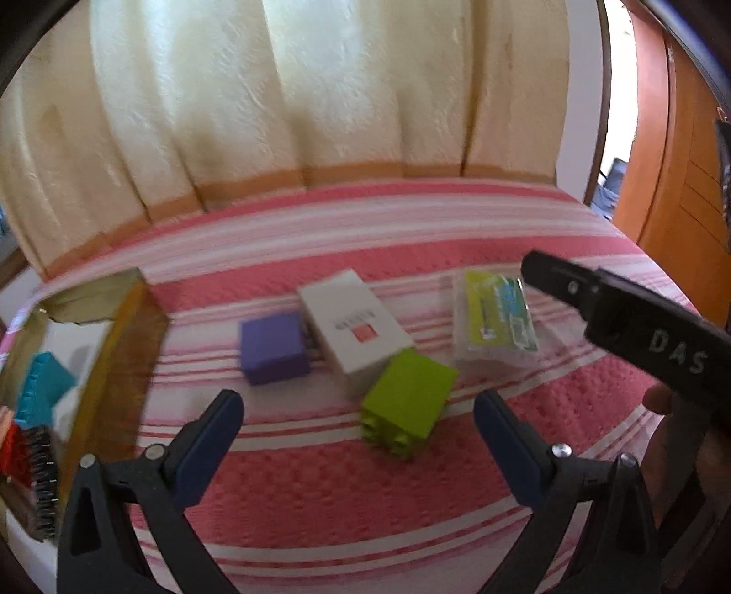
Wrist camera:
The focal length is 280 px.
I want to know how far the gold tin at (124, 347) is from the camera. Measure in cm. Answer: 12.6
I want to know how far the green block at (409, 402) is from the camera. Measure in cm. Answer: 11.2
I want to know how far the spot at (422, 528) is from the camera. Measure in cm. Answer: 9.5
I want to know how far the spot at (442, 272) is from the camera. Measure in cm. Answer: 22.4
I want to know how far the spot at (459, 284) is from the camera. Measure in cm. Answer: 17.7
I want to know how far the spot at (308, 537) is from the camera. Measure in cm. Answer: 9.4
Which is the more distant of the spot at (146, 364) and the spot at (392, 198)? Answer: spot at (392, 198)
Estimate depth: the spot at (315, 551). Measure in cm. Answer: 8.9
